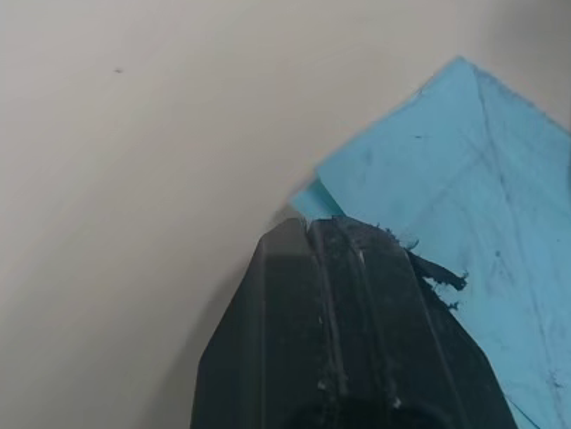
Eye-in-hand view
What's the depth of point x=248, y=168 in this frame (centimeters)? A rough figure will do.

I'd say 13 centimeters.

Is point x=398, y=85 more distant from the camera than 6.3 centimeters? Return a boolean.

true

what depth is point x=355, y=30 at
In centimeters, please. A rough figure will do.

Roughly 15 centimeters from the viewpoint.

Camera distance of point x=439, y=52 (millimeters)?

I'd say 148 millimeters.

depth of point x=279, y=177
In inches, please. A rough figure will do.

It's roughly 5 inches from the lens.

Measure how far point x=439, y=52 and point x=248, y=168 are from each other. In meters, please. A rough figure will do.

Roughly 0.06 meters in a straight line.

